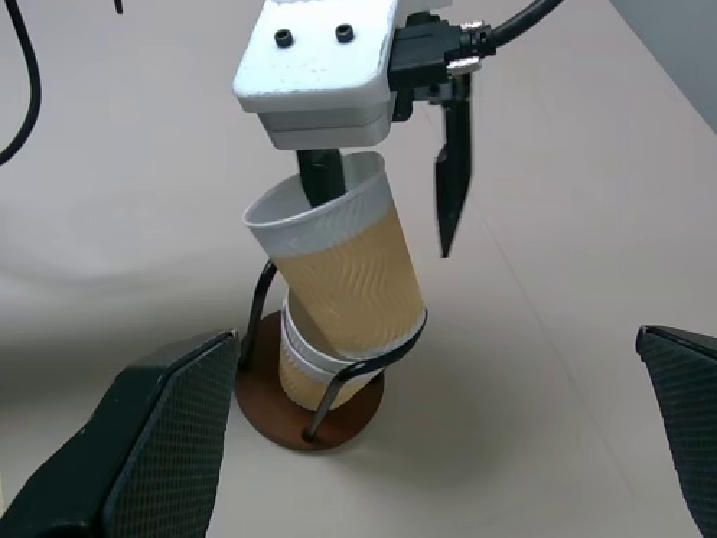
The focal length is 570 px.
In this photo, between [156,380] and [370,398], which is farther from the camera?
[370,398]

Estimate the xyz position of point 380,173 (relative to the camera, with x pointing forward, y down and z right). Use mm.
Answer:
(254, -42, 10)

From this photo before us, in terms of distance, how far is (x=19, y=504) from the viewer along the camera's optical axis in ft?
0.196

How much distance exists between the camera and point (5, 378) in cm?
36.2

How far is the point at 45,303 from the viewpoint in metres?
0.391

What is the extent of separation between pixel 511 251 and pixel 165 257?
29.2cm

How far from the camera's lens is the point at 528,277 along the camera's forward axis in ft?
1.634

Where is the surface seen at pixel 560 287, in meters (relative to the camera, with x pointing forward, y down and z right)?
(0.501, 0.017, 0.180)

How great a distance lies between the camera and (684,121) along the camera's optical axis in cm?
67.8

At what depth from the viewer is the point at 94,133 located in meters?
0.468

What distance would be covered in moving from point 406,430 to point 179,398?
341 mm

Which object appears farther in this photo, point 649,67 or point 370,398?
point 649,67

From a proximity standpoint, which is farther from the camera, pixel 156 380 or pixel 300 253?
pixel 300 253

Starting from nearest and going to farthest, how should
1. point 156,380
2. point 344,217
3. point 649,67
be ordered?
point 156,380 < point 344,217 < point 649,67

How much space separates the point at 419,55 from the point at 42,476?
6.13 inches

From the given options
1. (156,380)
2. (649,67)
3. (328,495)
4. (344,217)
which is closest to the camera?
(156,380)

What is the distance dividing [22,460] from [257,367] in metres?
0.147

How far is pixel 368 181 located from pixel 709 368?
0.611ft

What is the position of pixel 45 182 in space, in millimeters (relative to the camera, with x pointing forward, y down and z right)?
(436, -65, -235)

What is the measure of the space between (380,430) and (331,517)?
66 mm

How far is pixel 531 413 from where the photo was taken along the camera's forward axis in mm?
429

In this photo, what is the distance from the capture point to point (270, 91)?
0.565 ft

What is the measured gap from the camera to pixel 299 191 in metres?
0.284
